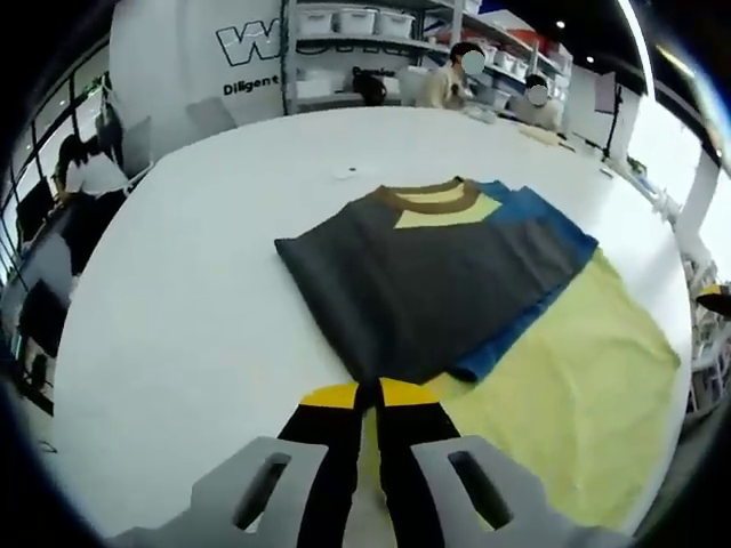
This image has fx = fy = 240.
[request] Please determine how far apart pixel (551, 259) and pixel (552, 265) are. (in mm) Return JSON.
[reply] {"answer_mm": 9}
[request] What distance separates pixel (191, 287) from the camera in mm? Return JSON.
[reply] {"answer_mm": 170}
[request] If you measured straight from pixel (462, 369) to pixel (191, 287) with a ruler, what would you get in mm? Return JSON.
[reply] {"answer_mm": 220}
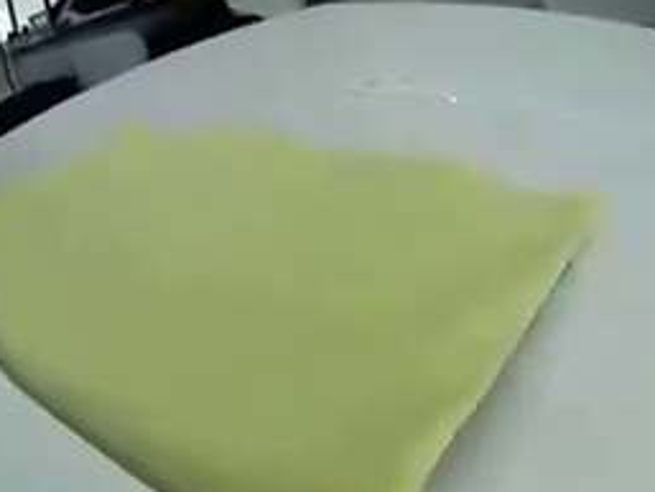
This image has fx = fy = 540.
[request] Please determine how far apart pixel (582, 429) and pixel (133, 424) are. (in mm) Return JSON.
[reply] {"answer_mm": 148}
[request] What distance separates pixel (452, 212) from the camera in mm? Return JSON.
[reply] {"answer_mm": 252}
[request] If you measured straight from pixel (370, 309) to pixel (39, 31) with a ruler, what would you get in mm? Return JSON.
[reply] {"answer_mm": 3201}
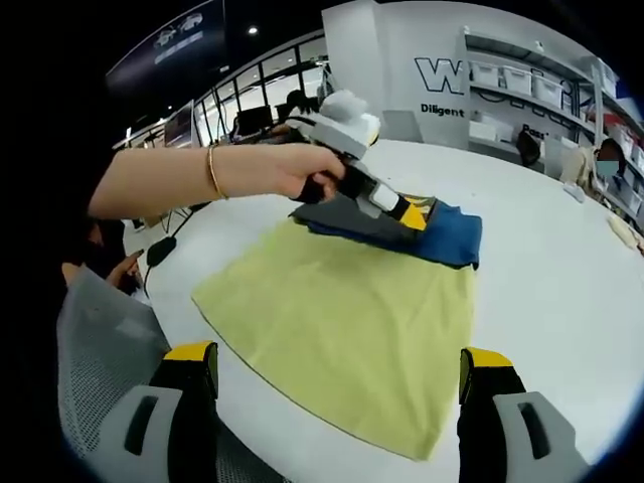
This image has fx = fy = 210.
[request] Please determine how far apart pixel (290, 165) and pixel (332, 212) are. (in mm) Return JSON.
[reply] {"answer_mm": 209}
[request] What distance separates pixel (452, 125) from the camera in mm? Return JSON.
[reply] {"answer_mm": 1843}
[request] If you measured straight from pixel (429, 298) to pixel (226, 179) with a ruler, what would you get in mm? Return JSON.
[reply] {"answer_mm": 254}
